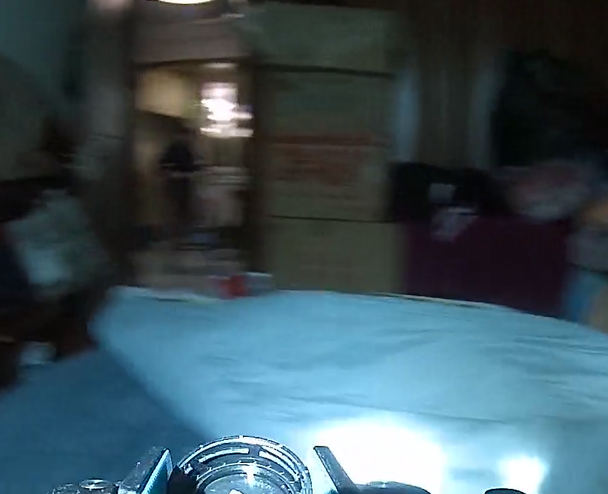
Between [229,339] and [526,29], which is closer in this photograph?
[229,339]

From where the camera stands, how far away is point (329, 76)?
6.045 ft

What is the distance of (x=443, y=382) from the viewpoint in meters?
0.784

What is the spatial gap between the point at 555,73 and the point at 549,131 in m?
0.222

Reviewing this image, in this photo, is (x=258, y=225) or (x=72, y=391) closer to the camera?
(x=72, y=391)

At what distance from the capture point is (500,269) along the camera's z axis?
1658 millimetres

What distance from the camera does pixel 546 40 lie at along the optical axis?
6.526 ft

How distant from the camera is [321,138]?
1842 millimetres

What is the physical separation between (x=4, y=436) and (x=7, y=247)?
1.395 m

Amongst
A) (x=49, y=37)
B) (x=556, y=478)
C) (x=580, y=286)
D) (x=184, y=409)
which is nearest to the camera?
(x=556, y=478)

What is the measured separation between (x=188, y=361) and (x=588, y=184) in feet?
4.648

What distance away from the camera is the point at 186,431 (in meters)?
0.792

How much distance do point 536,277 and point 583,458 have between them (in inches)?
47.03

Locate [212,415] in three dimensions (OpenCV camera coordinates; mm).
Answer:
(-133, 248, 788)

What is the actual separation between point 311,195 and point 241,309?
0.810m

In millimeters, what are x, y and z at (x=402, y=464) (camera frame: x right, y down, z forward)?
(118, 246, 602)

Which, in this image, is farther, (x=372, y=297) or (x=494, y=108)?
(x=494, y=108)

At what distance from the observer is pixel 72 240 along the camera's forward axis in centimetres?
203.0

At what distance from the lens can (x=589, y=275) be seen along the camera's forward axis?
5.461ft

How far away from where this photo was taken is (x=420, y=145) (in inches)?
84.99

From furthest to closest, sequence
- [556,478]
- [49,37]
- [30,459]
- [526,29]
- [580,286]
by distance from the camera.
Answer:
1. [49,37]
2. [526,29]
3. [580,286]
4. [30,459]
5. [556,478]

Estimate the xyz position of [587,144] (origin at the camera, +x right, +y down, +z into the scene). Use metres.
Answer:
(0.952, -0.369, 1.682)

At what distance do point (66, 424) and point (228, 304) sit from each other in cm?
43.9
